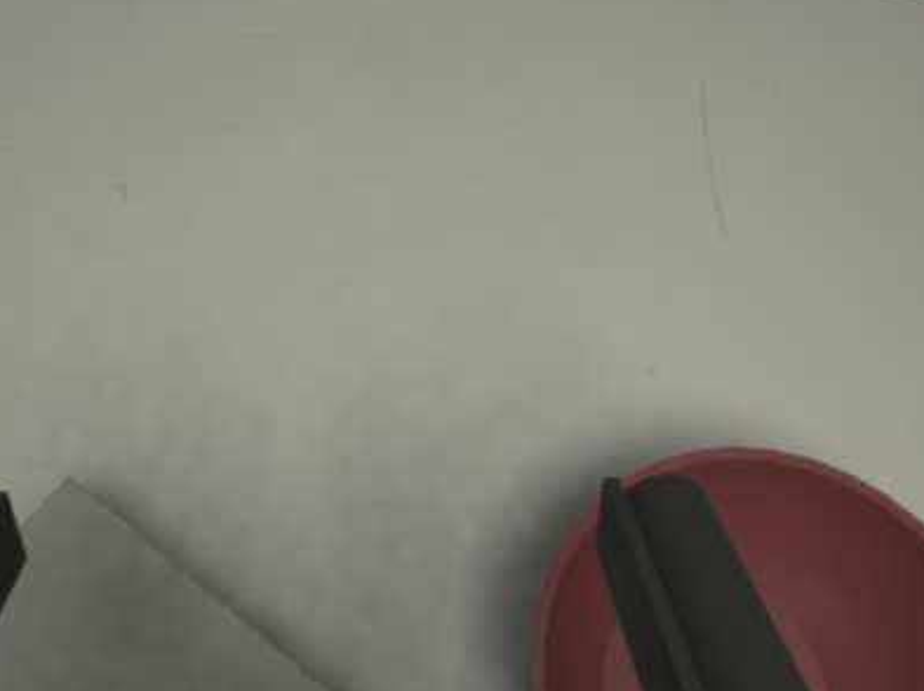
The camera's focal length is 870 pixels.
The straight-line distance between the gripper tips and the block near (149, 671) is 11 centimetres.
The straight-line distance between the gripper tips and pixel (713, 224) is 21 centimetres.
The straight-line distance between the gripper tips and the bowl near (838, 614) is 17 centimetres.
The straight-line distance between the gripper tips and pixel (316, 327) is 16 centimetres.
